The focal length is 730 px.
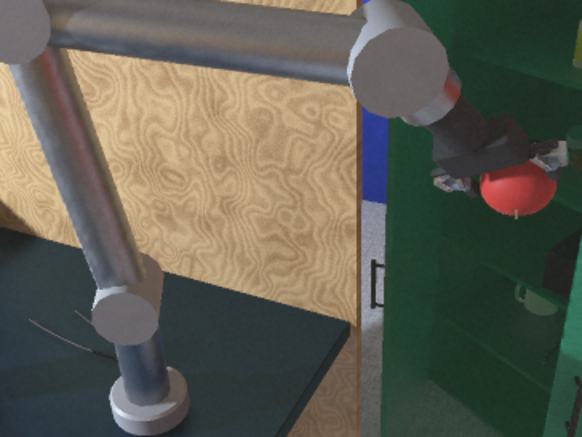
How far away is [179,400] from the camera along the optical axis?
0.945 meters

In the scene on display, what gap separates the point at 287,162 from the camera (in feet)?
3.368

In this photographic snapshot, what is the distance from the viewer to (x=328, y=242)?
1.067 m

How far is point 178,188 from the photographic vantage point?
1141 millimetres

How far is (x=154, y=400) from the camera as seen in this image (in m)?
0.935

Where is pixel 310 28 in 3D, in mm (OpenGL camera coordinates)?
(15, 166, -649)

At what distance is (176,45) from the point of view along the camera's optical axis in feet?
2.161

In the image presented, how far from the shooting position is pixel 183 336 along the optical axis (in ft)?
3.625

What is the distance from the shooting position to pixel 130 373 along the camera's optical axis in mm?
908

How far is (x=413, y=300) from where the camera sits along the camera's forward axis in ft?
5.903
